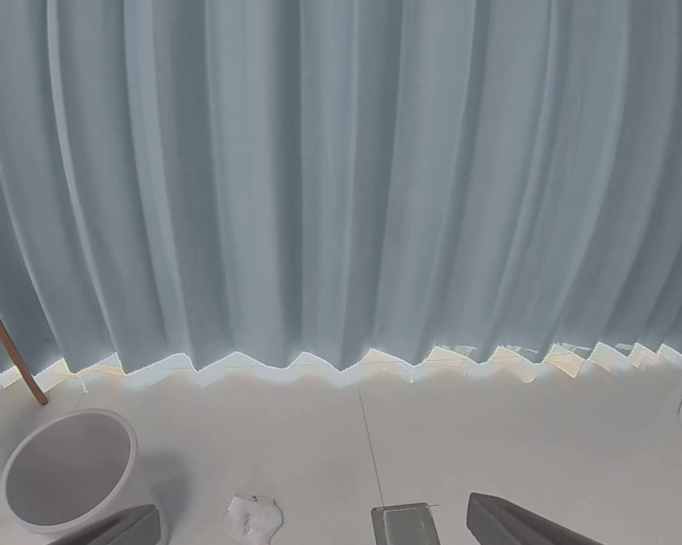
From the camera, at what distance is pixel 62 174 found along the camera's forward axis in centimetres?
68.0

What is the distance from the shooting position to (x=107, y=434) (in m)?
0.44

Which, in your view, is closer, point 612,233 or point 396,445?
point 396,445

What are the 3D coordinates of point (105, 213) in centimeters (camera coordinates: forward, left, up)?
(68.1, 53.6, 16.0)

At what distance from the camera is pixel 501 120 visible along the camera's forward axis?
0.70 metres

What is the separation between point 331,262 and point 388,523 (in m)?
0.58

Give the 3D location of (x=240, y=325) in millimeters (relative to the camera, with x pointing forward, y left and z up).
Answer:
(885, 273, -138)

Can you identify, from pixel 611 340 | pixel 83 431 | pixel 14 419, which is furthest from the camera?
pixel 611 340

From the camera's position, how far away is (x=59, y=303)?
73.1 cm

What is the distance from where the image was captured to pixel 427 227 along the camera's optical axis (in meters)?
0.80

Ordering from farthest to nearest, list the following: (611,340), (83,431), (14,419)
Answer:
(611,340), (14,419), (83,431)

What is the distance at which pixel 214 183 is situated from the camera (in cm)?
75.2

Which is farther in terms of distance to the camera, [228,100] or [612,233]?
[612,233]

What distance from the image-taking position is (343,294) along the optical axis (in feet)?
2.63

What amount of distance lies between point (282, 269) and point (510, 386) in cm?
71.2

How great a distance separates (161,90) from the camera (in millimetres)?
595

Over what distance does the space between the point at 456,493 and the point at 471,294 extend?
50.2 centimetres

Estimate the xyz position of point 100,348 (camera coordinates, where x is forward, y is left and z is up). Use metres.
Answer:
(0.847, 0.722, -0.198)

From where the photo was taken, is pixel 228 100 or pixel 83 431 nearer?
pixel 83 431

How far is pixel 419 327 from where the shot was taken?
0.88m

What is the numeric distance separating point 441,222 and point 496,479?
23.02 inches

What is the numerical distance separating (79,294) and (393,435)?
2.990 ft

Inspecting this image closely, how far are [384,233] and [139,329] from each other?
0.69m
